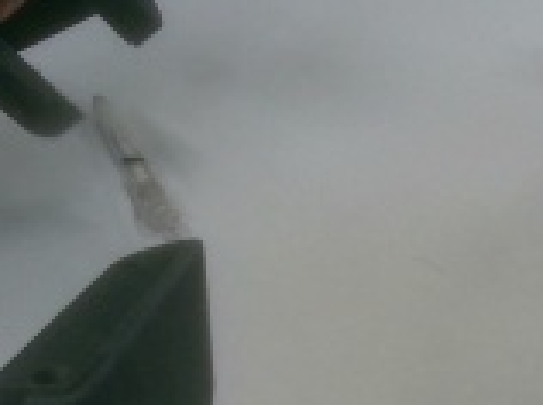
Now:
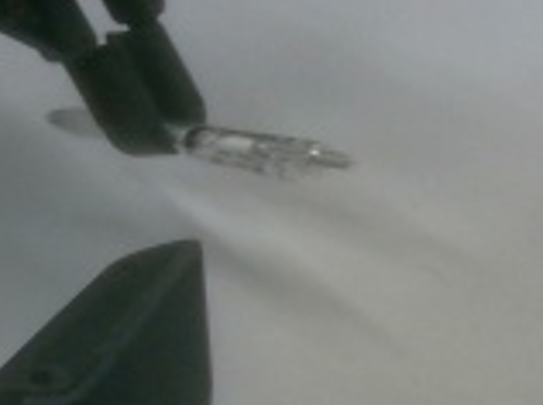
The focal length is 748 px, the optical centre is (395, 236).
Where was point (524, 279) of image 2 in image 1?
[515, 258]
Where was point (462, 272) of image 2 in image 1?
[453, 258]
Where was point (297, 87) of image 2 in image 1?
[287, 92]
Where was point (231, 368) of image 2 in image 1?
[231, 372]
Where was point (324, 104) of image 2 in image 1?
[314, 106]
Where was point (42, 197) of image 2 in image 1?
[47, 223]
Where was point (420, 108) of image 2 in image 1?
[408, 99]
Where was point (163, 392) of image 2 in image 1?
on the gripper
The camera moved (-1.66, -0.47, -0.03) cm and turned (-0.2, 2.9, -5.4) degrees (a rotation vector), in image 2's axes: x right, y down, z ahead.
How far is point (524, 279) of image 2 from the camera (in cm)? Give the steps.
Match in image 1: (515, 258)
Lens distortion: small
Without the rotation = (515, 258) rotated by (0.2, -2.9, 5.4) degrees = (474, 265)
Parallax in x = 474 − 524 = -50 px
Pixels from centre = 474 − 395 = 79 px
Depth = (focal length × move right − pixels from centre × move ahead) / parallax = (748 × (-1.66) − 79 × (-0.03)) / (-50) = (-1241.68 − (-2.37)) / (-50) = -1239.31 / (-50) = 24.8 cm
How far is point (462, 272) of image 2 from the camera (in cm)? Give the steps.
Match in image 1: (453, 258)
Lens distortion: small
Without the rotation = (453, 258) rotated by (0.2, -2.9, 5.4) degrees = (413, 259)
Parallax in x = 413 − 462 = -49 px
Pixels from centre = 413 − 395 = 18 px
Depth = (focal length × move right − pixels from centre × move ahead) / parallax = (748 × (-1.66) − 18 × (-0.03)) / (-49) = (-1241.68 − (-0.54)) / (-49) = -1241.14 / (-49) = 25.3 cm
